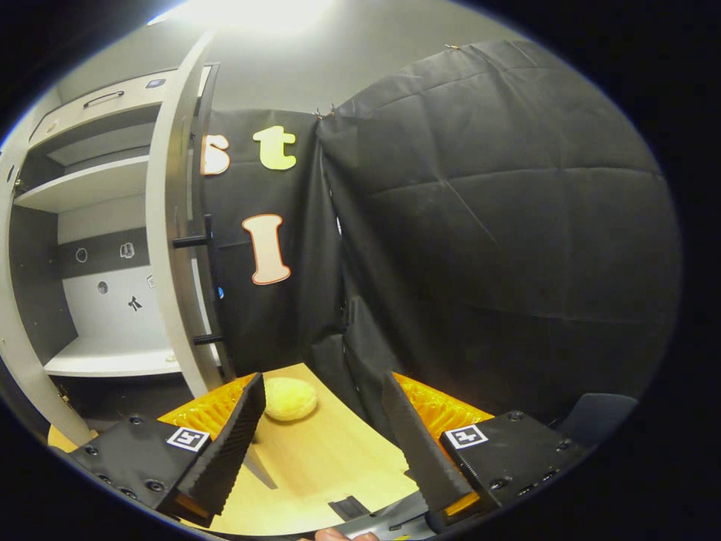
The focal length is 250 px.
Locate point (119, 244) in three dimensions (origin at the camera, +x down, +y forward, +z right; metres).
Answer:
(-0.092, 0.417, -0.662)

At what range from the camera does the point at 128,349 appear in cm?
43.2

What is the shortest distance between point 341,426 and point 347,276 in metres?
0.736

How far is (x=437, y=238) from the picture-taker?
0.686 meters

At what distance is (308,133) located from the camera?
1.048 metres

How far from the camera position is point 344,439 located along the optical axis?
53.2cm

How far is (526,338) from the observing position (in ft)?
1.648

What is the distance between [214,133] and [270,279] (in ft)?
2.551

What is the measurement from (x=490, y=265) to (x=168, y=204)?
648mm

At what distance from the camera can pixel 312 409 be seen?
624mm

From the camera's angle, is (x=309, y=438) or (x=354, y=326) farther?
(x=354, y=326)

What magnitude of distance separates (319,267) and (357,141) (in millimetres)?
650

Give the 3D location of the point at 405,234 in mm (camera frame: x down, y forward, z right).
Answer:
(-136, 788, 151)

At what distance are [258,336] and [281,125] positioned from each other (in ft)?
3.713

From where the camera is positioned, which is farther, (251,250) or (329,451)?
(251,250)

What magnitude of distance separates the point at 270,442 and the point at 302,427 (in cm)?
11.7

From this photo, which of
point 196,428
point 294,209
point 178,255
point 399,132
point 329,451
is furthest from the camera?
point 294,209

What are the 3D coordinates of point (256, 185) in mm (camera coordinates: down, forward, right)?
(-409, 880, -419)

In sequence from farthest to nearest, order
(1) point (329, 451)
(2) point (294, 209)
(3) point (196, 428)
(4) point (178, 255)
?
(2) point (294, 209), (1) point (329, 451), (4) point (178, 255), (3) point (196, 428)

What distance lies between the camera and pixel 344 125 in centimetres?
93.7

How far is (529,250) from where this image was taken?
470 mm

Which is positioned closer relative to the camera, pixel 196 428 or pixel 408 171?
pixel 196 428

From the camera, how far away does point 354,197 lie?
37.91 inches
